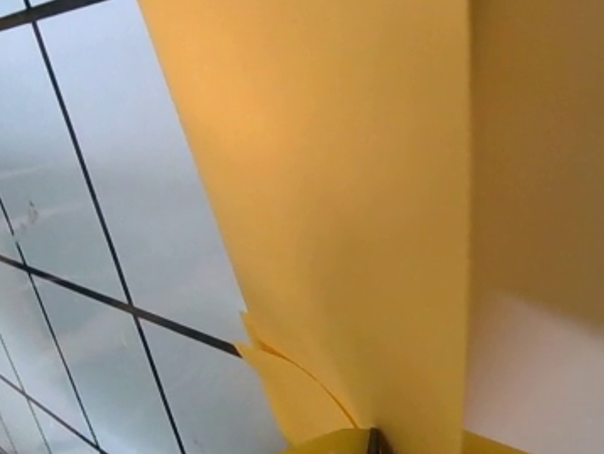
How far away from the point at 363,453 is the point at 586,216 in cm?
4.6

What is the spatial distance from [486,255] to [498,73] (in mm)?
32

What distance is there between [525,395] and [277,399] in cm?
8.3

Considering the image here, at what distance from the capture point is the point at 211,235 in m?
0.178

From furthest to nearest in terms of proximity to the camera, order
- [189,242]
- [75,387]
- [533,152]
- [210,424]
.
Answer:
[75,387] → [210,424] → [189,242] → [533,152]

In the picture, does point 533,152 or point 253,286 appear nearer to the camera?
point 533,152

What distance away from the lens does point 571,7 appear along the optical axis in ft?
0.274

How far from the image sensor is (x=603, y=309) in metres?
0.097

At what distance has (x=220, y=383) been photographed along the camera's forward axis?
211 millimetres

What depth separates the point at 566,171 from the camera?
0.305 feet

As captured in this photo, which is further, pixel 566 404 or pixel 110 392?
pixel 110 392

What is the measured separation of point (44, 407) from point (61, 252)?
16.5cm

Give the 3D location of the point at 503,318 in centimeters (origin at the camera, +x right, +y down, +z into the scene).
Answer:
(3.5, 1.6, 11.3)

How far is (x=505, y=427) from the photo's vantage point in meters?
0.124

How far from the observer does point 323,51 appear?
101 millimetres

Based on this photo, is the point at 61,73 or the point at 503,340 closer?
the point at 503,340

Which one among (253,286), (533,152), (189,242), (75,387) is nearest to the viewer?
(533,152)

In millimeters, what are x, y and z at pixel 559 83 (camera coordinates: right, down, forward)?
(36, -20, 89)

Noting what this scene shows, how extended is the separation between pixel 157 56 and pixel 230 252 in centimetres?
5.0

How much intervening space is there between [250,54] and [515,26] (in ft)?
0.160

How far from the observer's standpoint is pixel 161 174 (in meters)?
0.185

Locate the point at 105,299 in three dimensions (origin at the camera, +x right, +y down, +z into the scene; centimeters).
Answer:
(-7.2, 2.7, 25.5)

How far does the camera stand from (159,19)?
15.2cm
